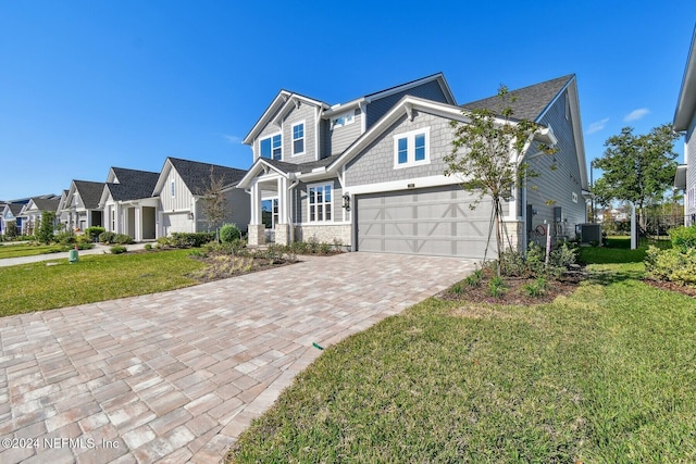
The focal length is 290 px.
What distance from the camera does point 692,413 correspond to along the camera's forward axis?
216 centimetres

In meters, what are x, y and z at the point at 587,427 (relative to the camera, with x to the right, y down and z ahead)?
(1.71, 1.40, 2.06)

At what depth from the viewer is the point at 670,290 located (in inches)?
220

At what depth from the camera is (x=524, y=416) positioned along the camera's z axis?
2.16 metres

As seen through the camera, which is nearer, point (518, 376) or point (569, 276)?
point (518, 376)

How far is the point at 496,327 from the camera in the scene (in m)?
3.91

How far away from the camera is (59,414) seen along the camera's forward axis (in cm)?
233

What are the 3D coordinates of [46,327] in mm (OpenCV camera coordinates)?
(-4532, 1437, 4324)

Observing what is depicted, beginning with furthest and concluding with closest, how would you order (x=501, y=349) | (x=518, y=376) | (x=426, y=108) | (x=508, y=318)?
(x=426, y=108) > (x=508, y=318) > (x=501, y=349) > (x=518, y=376)

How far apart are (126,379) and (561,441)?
3723 mm

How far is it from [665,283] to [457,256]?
4882 mm

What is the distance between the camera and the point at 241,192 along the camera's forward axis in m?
21.8

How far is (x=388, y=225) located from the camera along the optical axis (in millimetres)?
11797

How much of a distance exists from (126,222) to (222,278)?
24534 mm

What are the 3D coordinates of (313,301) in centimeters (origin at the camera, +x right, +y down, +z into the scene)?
(-65, 131, 542)

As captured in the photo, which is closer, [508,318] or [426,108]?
[508,318]

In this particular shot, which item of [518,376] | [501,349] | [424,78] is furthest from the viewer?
[424,78]

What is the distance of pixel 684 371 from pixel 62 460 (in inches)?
202

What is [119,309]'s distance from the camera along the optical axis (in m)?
5.19

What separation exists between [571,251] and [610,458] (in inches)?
252

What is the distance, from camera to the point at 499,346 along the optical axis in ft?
10.9

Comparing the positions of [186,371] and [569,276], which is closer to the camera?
[186,371]

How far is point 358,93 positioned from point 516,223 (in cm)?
1046
